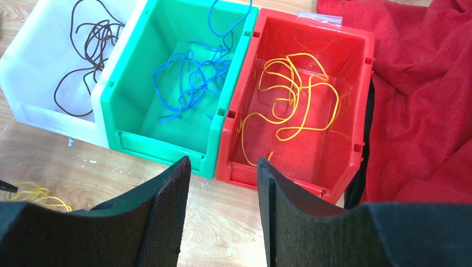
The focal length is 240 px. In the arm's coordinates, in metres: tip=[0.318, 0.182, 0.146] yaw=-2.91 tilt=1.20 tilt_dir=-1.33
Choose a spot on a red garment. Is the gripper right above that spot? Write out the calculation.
Red garment: pixel (420, 158)
Where the gripper would land: (232, 183)
Error right in the picture: about 0.198 m
Error up in the picture: about 0.025 m
Picture right, in the arm's axes = (cos(yaw), sin(yaw)) = (cos(-2.91), sin(-2.91)) = (-0.973, -0.230)
Picture up, in the arm's axes = (-sin(yaw), cos(yaw)) = (0.230, -0.973)
Move = error right * picture right + error up * picture up = 0.198 * (-0.973, -0.230) + 0.025 * (0.230, -0.973) = (-0.187, -0.070) m
Goal = tip + move = (0.318, 0.182) + (-0.187, -0.070) = (0.131, 0.112) m
Distance to move = sqrt((-0.187)^2 + (-0.070)^2) = 0.200 m
Lined up (within 0.02 m)? 0.200 >= 0.02, so no
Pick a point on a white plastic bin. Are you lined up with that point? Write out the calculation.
White plastic bin: pixel (40, 58)
Where the gripper would land: (232, 183)
Error right in the picture: about -0.221 m
Error up in the picture: about 0.140 m
Picture right, in the arm's axes = (cos(yaw), sin(yaw)) = (cos(-2.91), sin(-2.91)) = (-0.973, -0.230)
Picture up, in the arm's axes = (-sin(yaw), cos(yaw)) = (0.230, -0.973)
Move = error right * picture right + error up * picture up = -0.221 * (-0.973, -0.230) + 0.140 * (0.230, -0.973) = (0.247, -0.085) m
Goal = tip + move = (0.318, 0.182) + (0.247, -0.085) = (0.565, 0.097) m
Distance to move = sqrt(0.247^2 + (-0.085)^2) = 0.261 m
Lined up (within 0.02 m)? 0.261 >= 0.02, so no
